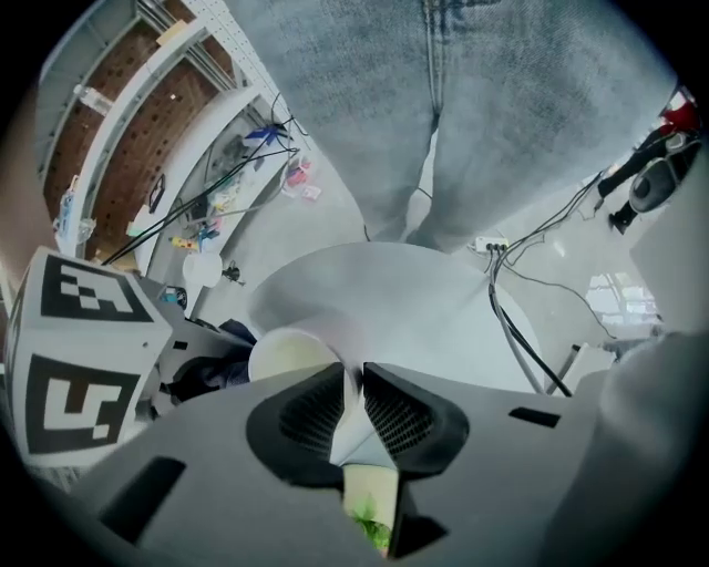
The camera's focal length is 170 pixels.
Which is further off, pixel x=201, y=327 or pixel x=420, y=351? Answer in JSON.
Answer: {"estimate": "pixel x=420, y=351"}
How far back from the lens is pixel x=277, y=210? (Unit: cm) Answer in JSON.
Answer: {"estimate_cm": 100}
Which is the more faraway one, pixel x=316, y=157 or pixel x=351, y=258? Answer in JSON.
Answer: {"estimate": "pixel x=316, y=157"}
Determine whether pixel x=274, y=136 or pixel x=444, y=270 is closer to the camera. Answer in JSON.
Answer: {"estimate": "pixel x=444, y=270"}
